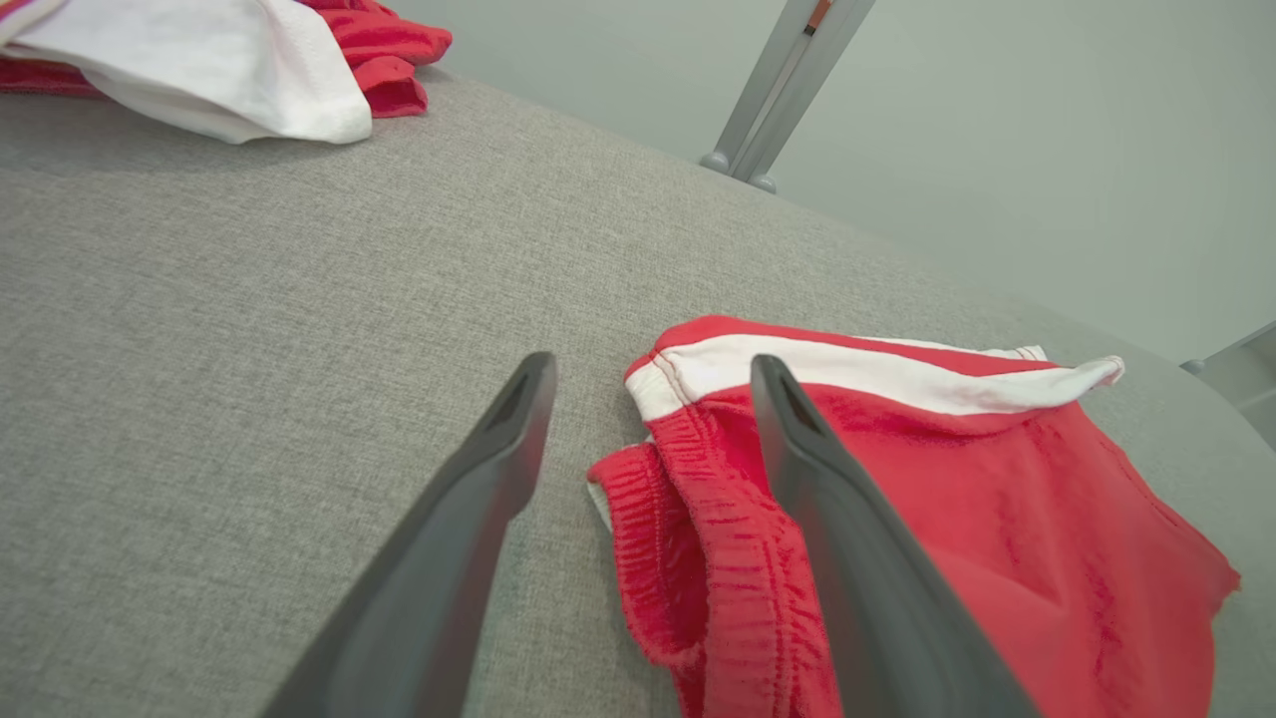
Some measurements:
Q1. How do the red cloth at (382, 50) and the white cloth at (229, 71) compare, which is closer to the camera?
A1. the white cloth

